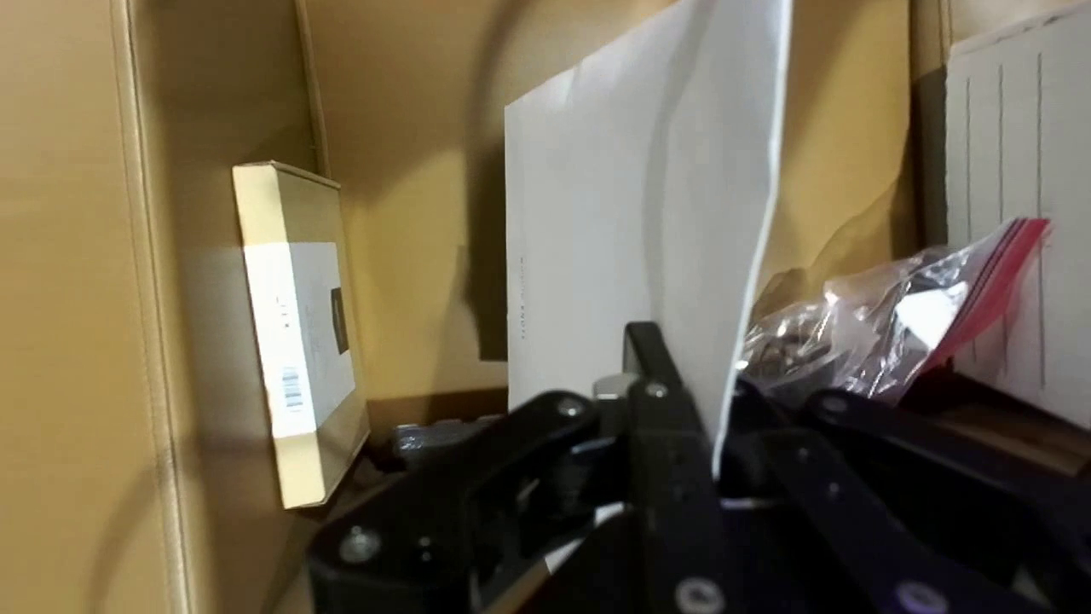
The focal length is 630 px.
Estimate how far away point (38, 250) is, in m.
0.29
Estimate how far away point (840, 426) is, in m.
0.12
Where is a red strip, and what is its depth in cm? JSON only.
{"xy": [991, 289], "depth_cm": 48.6}
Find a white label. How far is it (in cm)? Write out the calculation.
Location: (312, 333)
Edge pixels: (289, 244), (315, 429)
Size in the image = √((315 - 289)² + (429 - 244)²) = 187 px
Physical size ≈ 12.1 cm
Depth = focal length · physical size / size in the image = 630 · 12.1 / 187 = 40.8 cm
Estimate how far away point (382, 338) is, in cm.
55.7
